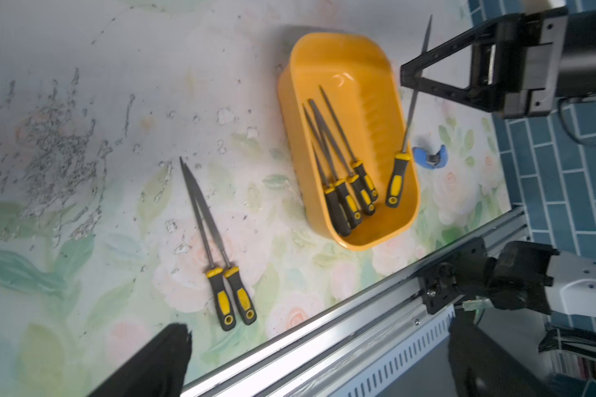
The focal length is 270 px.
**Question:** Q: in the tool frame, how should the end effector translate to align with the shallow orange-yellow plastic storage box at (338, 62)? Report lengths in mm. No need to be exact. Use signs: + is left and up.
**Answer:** (-28, +35)

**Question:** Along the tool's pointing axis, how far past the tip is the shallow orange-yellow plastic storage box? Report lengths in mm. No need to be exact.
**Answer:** 343

